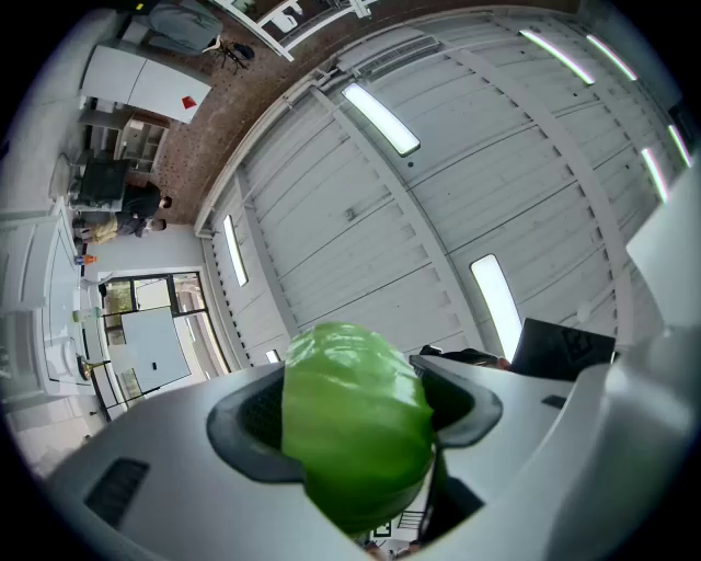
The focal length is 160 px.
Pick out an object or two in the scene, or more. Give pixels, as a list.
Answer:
- green vegetable (351,445)

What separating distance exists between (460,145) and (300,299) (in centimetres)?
256.6

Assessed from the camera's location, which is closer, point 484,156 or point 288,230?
point 484,156

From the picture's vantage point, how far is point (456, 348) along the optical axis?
4.644ft

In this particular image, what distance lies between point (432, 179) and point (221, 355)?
4643mm

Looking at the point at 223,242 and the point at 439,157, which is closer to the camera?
the point at 439,157

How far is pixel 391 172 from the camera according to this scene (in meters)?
1.30

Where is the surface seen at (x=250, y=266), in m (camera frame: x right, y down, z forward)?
(-1.750, -0.229, 2.548)

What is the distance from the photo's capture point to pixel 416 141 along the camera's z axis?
1046mm

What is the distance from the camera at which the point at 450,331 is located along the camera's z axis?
1.43 meters

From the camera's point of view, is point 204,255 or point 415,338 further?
point 204,255

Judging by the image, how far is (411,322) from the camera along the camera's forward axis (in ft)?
5.21

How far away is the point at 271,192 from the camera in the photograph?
2.23m

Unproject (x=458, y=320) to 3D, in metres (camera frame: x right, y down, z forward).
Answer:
(0.999, 0.384, 1.398)

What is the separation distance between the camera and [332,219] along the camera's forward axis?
6.038 ft

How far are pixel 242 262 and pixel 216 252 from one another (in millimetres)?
1880

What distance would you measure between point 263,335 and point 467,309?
294.0cm

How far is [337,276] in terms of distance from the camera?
1.88m
